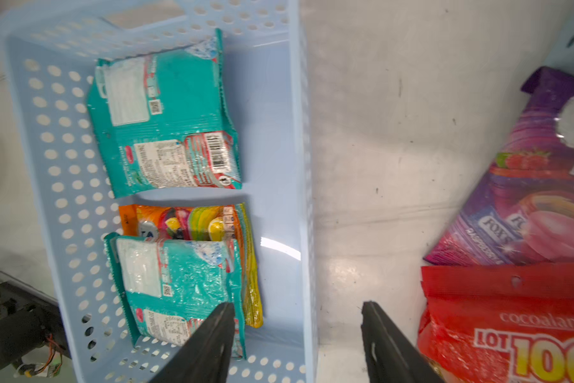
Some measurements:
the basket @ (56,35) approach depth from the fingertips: 155 mm
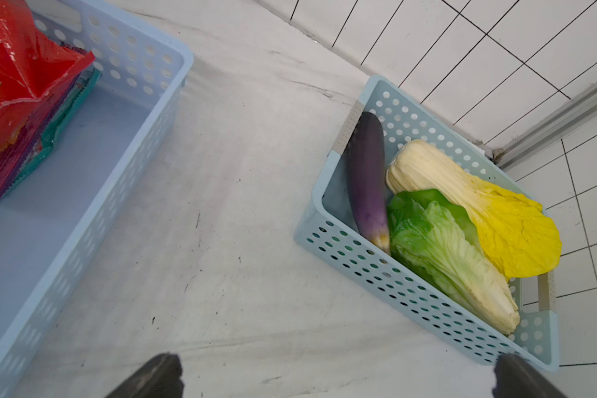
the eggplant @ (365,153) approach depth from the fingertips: 288 mm
